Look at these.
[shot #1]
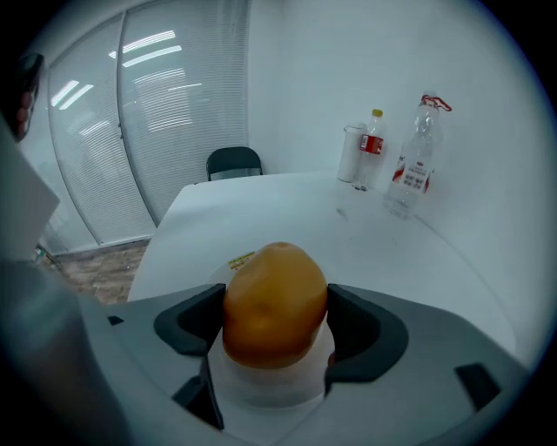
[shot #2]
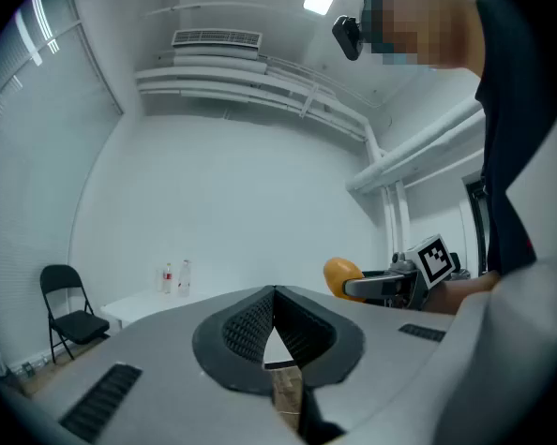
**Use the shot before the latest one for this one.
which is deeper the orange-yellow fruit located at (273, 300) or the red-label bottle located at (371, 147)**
the red-label bottle

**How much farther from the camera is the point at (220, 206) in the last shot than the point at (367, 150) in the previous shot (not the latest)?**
91.3cm

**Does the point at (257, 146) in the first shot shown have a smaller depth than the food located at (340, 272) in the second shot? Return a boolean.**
false

